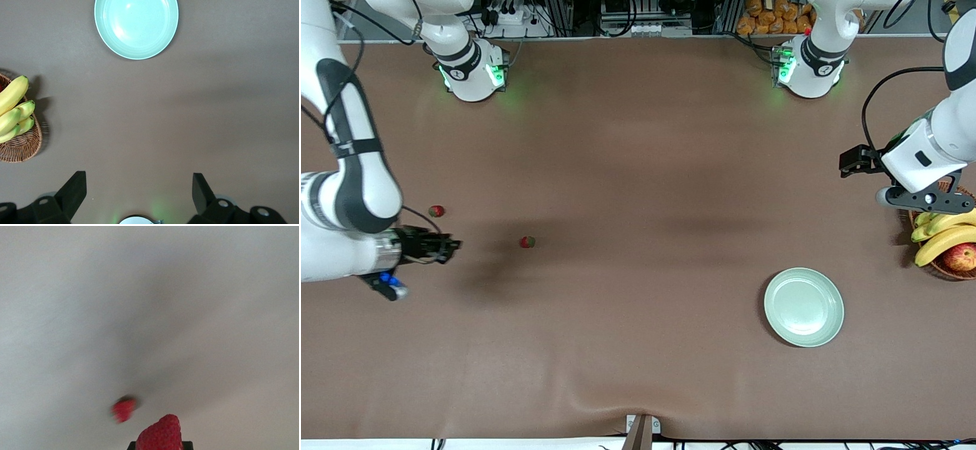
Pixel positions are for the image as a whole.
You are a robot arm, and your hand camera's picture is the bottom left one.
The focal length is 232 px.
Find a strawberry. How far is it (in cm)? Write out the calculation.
Pixel: (159, 446)
Edges: (134, 448), (183, 445)
Size in pixels = √((183 - 134)² + (448 - 445)²) = 49 px
Actual size ≈ 3.0 cm
Depth = focal length × actual size / size in pixels = 232 × 3.0 / 49 = 14.2 cm
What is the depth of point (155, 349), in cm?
29.7
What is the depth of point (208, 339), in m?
0.286
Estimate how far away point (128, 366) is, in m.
0.314
